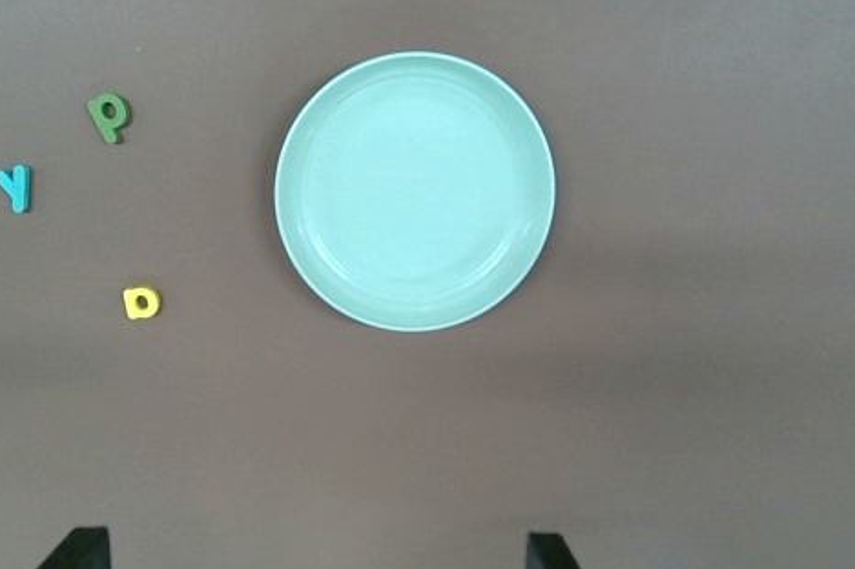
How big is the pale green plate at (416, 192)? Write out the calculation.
Real span: about 19.8 cm
Opposite edges: (274, 191), (555, 191)
Span in the image = 555 - 274 = 281 px
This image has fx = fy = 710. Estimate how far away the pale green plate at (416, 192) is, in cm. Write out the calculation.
Distance from the camera = focal length * real span / span in the image = 710 * 19.8 / 281 = 50.0 cm
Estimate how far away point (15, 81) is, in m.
0.497
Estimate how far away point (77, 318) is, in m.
0.549
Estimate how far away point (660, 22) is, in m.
0.491
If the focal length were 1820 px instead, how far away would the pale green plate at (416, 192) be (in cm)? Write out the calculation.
Distance from the camera = focal length * real span / span in the image = 1820 * 19.8 / 281 = 128.2 cm
